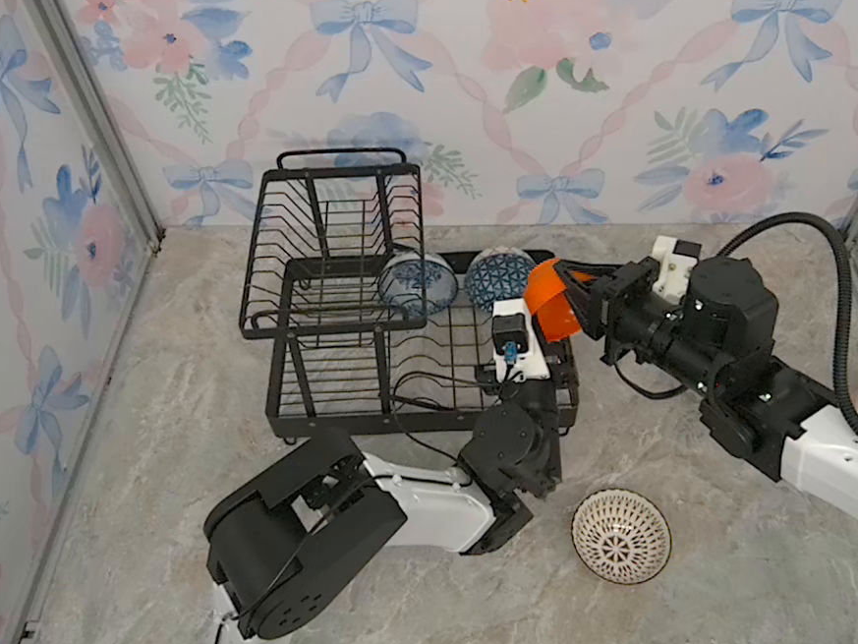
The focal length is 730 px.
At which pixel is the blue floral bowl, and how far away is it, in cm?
(416, 284), 111.4 cm
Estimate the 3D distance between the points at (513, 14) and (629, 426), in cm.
57.3
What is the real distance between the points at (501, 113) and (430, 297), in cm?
29.3
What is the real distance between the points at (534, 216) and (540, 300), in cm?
52.3
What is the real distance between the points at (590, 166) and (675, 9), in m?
0.272
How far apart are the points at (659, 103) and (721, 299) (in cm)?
59.0
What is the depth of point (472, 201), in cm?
121.7
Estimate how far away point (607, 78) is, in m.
1.043
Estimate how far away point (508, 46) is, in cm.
100.9
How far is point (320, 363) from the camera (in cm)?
106.3
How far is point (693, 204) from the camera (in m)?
1.229
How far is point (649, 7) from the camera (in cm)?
96.4
